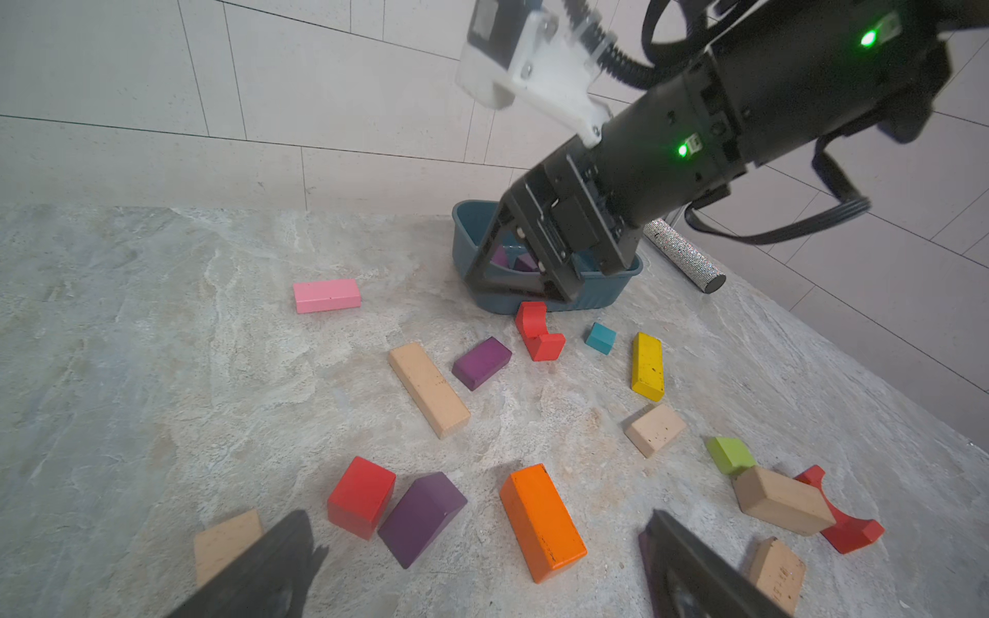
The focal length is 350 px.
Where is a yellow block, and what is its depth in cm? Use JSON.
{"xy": [648, 366], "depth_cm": 37.9}
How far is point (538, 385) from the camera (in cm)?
34.1
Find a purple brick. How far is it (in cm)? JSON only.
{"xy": [420, 516], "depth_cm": 21.2}
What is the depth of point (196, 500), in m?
0.21
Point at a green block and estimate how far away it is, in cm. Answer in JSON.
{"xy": [730, 455], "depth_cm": 31.6}
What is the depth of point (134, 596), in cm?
17.5
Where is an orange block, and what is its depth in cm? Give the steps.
Position in the image: (540, 520)
Endpoints: (514, 533), (567, 509)
Apparent size = √((567 − 514)² + (533 − 509)²) = 58 px
Actual size ≈ 3.8 cm
Distance from the camera = focal length × actual size ÷ apparent size = 350 × 3.8 ÷ 58 = 22.9 cm
